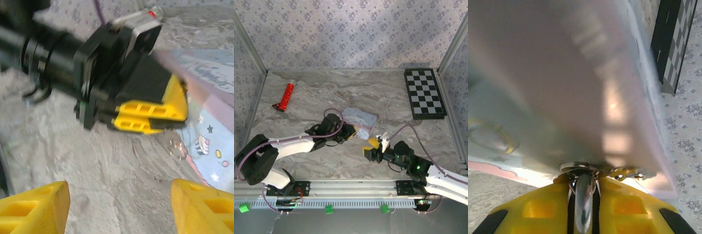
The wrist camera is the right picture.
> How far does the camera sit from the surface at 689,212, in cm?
around 59.2 centimetres
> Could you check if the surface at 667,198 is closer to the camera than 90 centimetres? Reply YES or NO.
YES
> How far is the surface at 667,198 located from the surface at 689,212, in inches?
around 2.8 inches
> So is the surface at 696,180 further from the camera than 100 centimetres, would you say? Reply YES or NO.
NO
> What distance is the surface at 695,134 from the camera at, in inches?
around 23.6 inches
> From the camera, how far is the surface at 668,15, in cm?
around 39.2 centimetres
